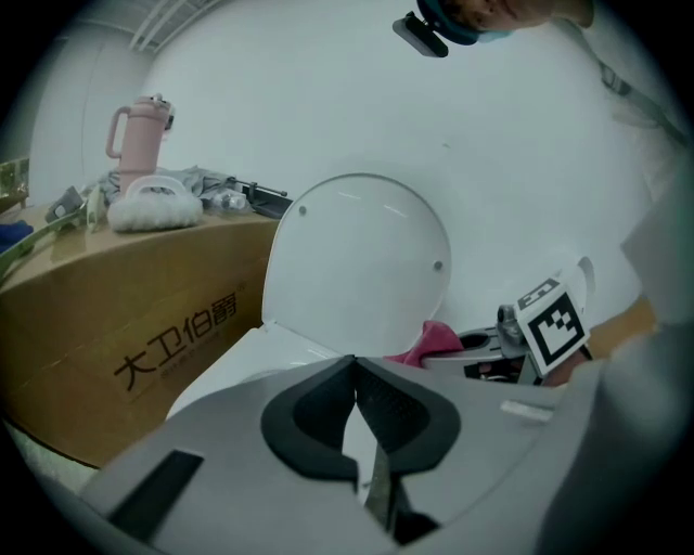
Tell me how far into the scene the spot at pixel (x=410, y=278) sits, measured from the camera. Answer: About 291 mm
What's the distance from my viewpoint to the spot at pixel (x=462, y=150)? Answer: About 373 mm
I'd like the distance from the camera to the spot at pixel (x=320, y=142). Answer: About 462 mm
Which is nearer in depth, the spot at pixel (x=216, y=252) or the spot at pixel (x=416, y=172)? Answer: The spot at pixel (x=216, y=252)
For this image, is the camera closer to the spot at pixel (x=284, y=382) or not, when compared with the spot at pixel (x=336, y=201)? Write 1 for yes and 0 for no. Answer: 1
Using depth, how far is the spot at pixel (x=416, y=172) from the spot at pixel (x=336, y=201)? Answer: About 328 mm
